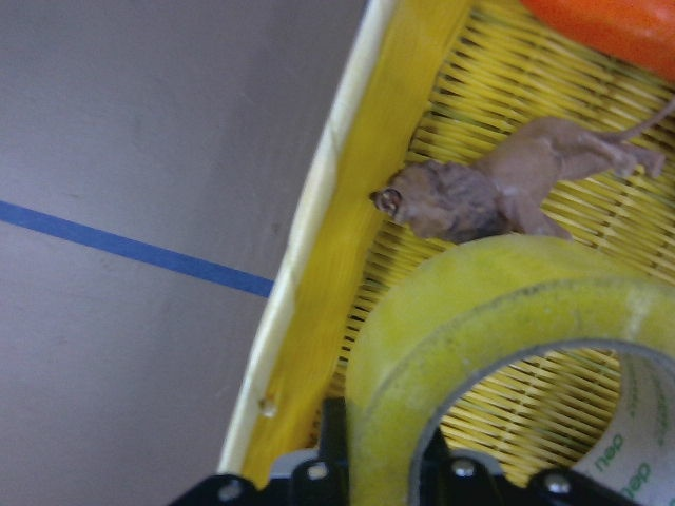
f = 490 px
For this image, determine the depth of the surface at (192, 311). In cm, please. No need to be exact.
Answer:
25 centimeters
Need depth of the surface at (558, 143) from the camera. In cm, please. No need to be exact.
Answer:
21 centimeters
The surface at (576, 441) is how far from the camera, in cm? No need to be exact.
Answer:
25 centimeters
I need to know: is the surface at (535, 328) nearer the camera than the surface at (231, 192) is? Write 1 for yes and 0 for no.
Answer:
1
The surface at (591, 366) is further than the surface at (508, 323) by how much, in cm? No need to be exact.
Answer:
14 centimeters
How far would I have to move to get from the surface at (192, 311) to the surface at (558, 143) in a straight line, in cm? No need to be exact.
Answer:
19 centimeters
